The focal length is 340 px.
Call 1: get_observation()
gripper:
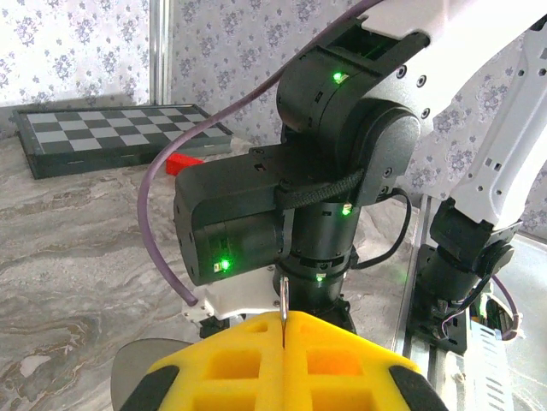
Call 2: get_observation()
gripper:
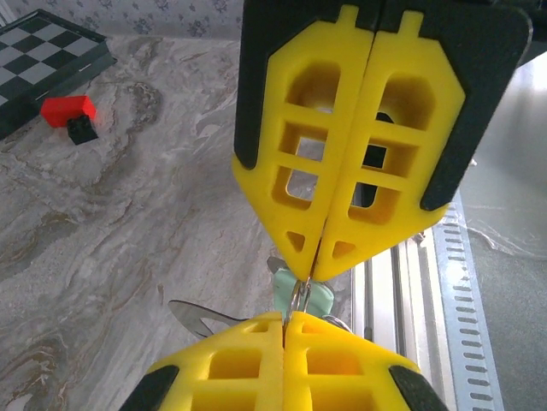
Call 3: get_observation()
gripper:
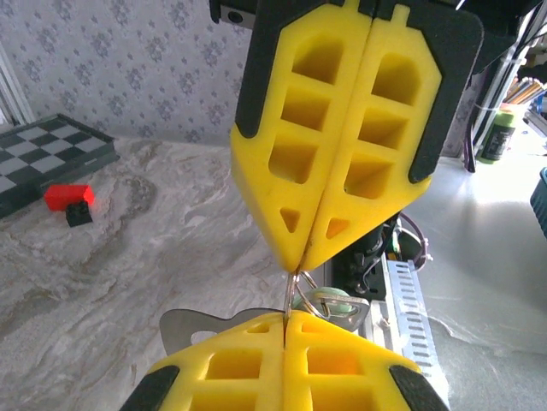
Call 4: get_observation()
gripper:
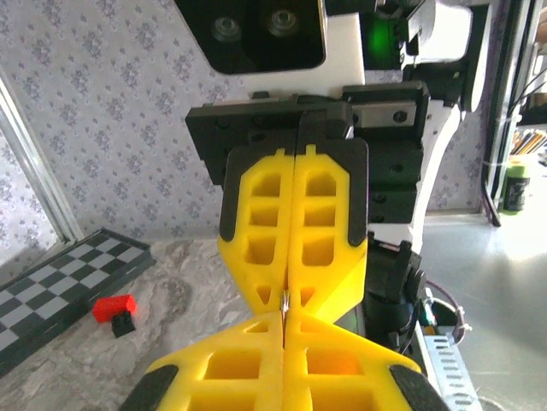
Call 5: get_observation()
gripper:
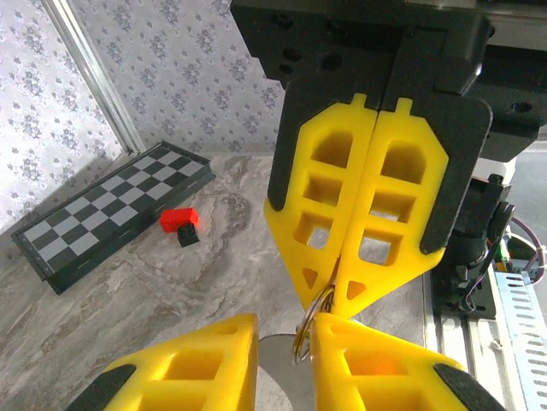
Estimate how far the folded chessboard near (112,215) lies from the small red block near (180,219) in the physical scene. It's about 13.4cm.
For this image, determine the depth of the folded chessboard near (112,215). The folded chessboard near (112,215) sits about 61.2cm away.
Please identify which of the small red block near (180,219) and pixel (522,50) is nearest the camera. The closer one is pixel (522,50).
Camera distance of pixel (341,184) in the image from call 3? I'd estimate 8.2cm.
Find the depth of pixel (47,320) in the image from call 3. It's about 38.6cm away.
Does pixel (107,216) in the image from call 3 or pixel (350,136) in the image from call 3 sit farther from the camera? Pixel (107,216) in the image from call 3, I'd say.
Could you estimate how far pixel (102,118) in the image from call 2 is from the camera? Maybe 49.3cm.
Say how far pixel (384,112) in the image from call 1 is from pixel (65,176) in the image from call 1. 52.9cm
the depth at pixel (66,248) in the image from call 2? The depth is 37.7cm.
